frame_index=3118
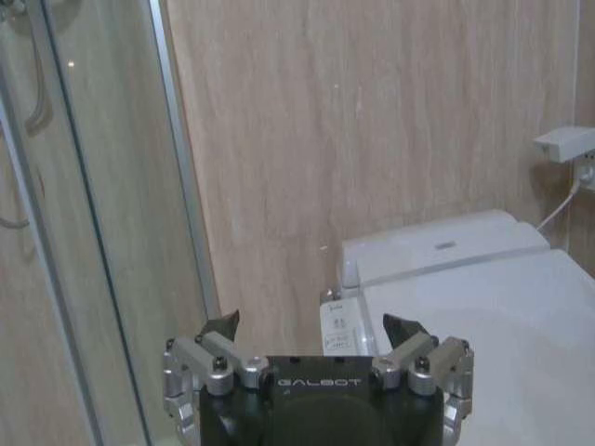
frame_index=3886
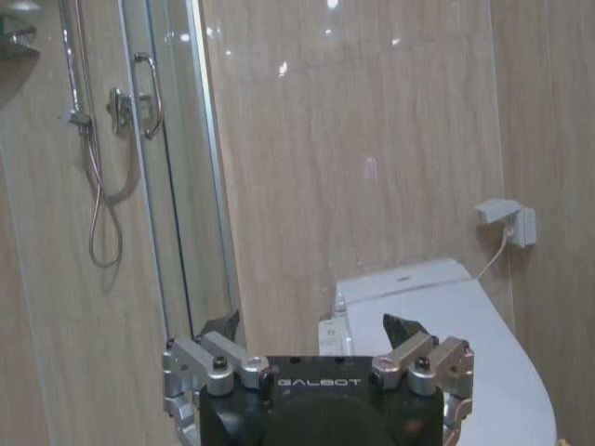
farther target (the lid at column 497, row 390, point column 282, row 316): Point column 282, row 316.
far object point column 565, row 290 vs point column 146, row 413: Point column 146, row 413.
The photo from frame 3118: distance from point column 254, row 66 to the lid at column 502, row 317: 70.4 centimetres.
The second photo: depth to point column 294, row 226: 118.5 centimetres.
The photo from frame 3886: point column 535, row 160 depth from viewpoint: 99.0 centimetres.
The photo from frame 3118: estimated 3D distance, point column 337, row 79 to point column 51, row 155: 81.5 centimetres.
